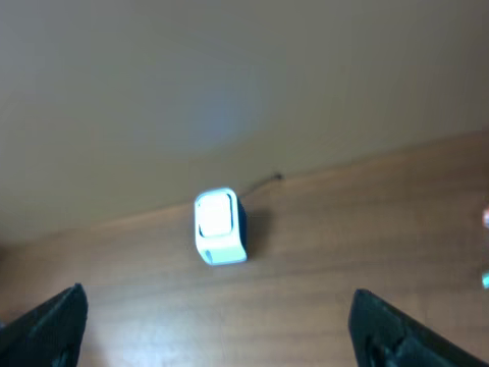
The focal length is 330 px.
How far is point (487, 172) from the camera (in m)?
0.540
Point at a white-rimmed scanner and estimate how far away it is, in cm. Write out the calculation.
Position in the image: (219, 214)
Edge pixels: (220, 189), (220, 264)
Apparent size = 264 - 189 = 75 px
Physical size: about 14.6 cm
Depth = focal length * physical size / apparent size = 330 * 14.6 / 75 = 64.2 cm
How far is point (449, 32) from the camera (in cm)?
47.2
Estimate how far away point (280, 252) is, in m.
0.609
